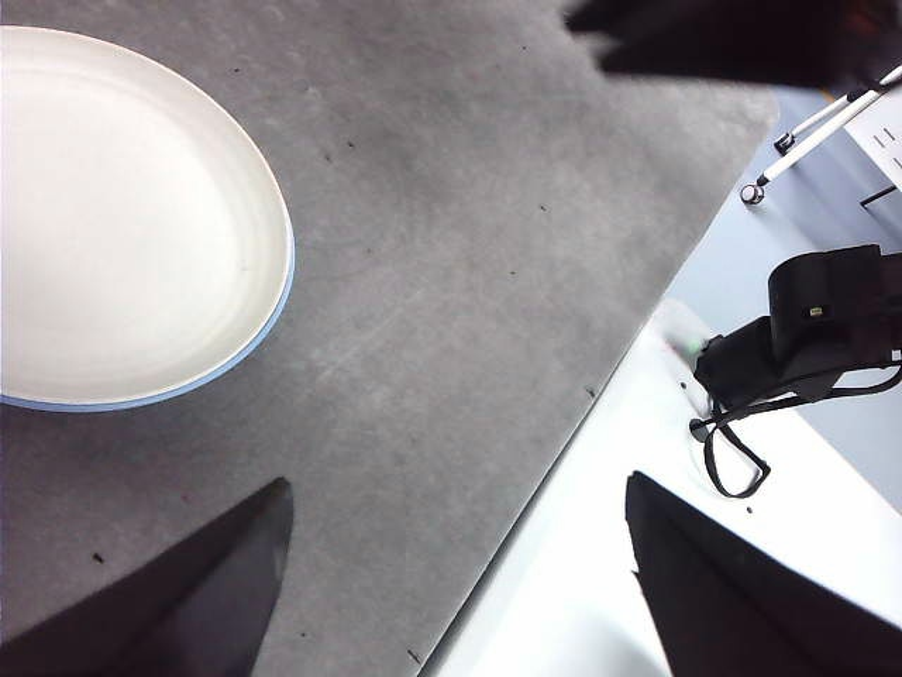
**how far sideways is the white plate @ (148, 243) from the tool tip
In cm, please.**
16.0 left

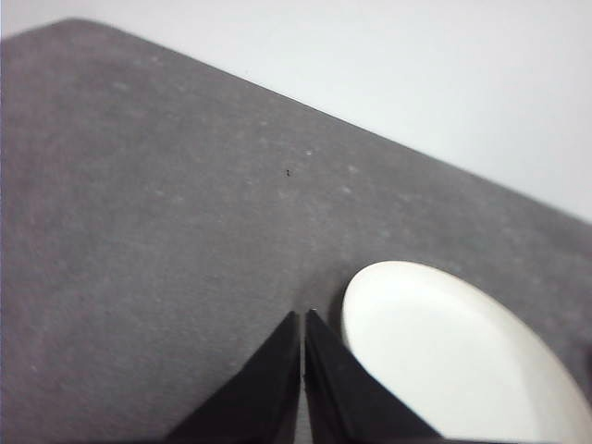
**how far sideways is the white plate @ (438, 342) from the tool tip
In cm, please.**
10.8 right

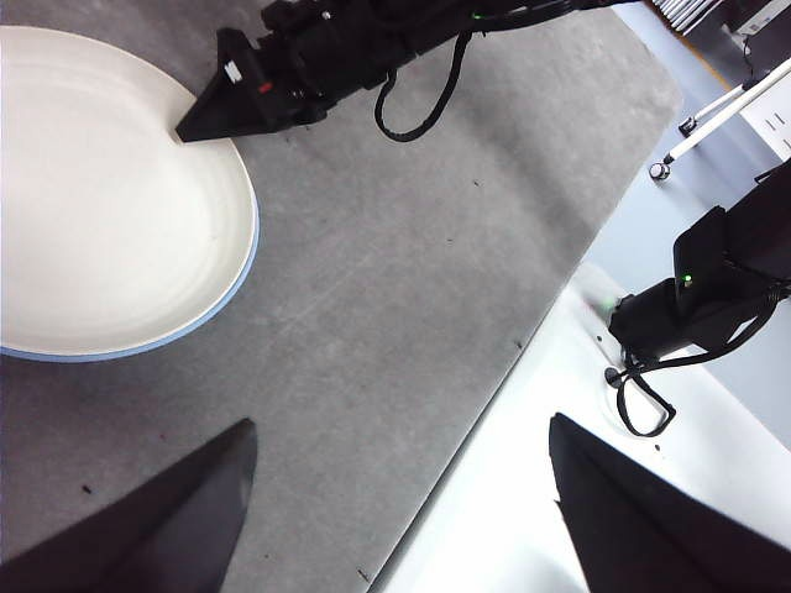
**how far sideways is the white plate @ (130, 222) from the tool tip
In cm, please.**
16.1 left

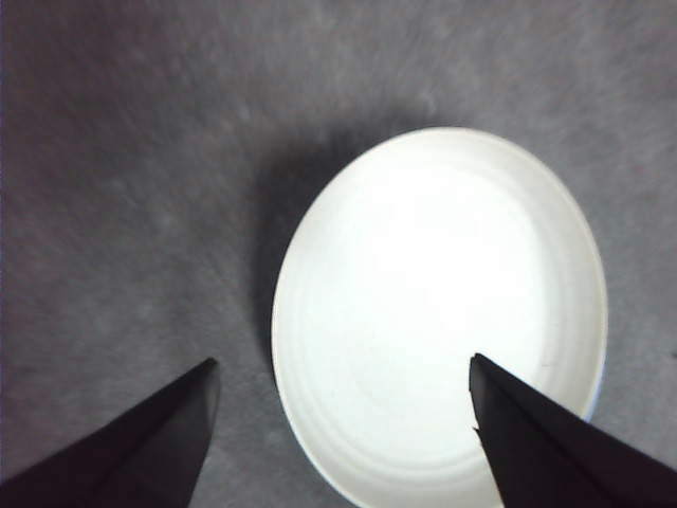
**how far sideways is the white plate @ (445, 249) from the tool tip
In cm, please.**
5.8 right

